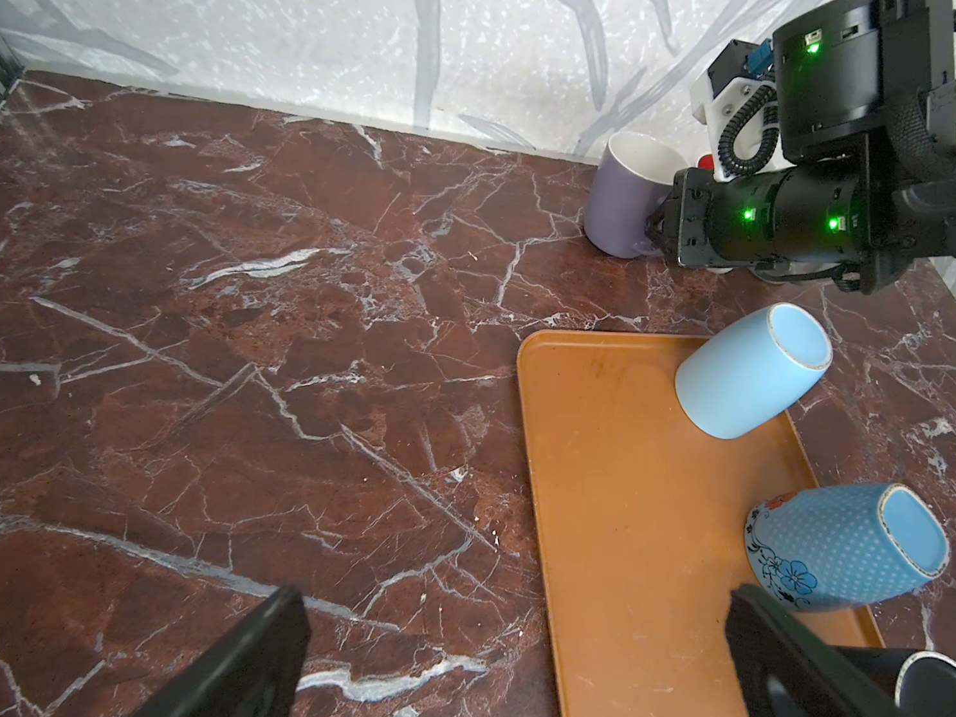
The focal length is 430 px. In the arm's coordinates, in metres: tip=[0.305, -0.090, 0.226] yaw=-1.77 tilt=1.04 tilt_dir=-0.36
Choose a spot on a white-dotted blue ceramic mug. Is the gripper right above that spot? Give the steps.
White-dotted blue ceramic mug: at (843, 546)
Going straight down, the gripper lands at: (421, 638)
Offset right in the picture ≈ 0.261 m
Offset up in the picture ≈ 0.048 m
Picture right, in the arm's axes = (cos(yaw), sin(yaw)) = (cos(-1.77), sin(-1.77)) = (-0.198, -0.980)
Picture up, in the arm's axes = (-sin(yaw), cos(yaw)) = (0.980, -0.198)
Move = offset right * picture right + offset up * picture up = 0.261 * (-0.198, -0.980) + 0.048 * (0.980, -0.198) = (-0.005, -0.265) m
Goal = tip + move = (0.305, -0.090) + (-0.005, -0.265) = (0.300, -0.355) m
Length of the move = sqrt((-0.005)^2 + (-0.265)^2) = 0.265 m
Lined up (within 0.02 m)? 0.265 >= 0.02, so no
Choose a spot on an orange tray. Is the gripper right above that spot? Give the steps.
Orange tray: at (646, 492)
Going straight down, the gripper lands at: (421, 638)
Offset right in the picture ≈ 0.169 m
Offset up in the picture ≈ 0.096 m
Picture right, in the arm's axes = (cos(yaw), sin(yaw)) = (cos(-1.77), sin(-1.77)) = (-0.198, -0.980)
Picture up, in the arm's axes = (-sin(yaw), cos(yaw)) = (0.980, -0.198)
Move = offset right * picture right + offset up * picture up = 0.169 * (-0.198, -0.980) + 0.096 * (0.980, -0.198) = (0.061, -0.185) m
Goal = tip + move = (0.305, -0.090) + (0.061, -0.185) = (0.366, -0.275) m
Length of the move = sqrt(0.061^2 + (-0.185)^2) = 0.195 m
Lined up (within 0.02 m)? 0.195 >= 0.02, so no
